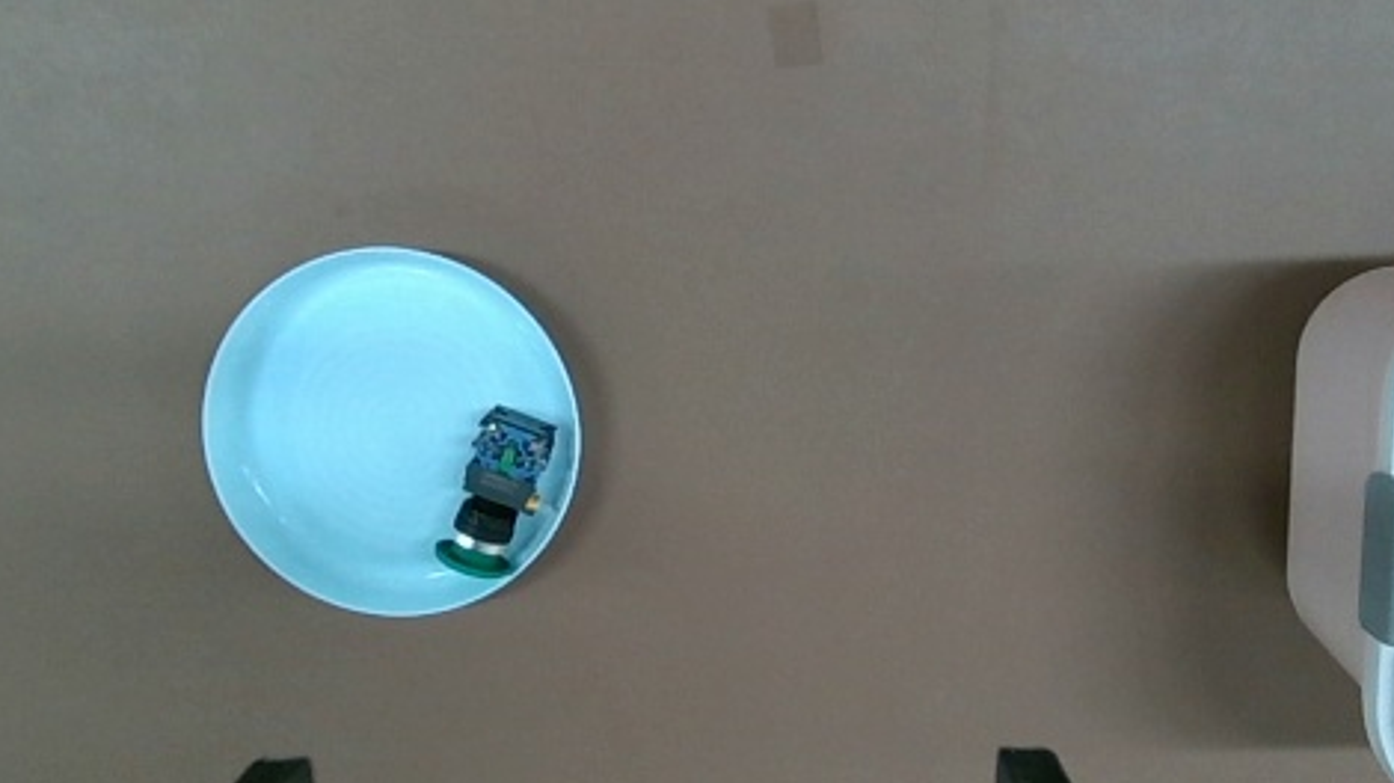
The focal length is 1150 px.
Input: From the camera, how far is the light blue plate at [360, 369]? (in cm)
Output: 56.8cm
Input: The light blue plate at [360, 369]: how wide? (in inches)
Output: 7.3in
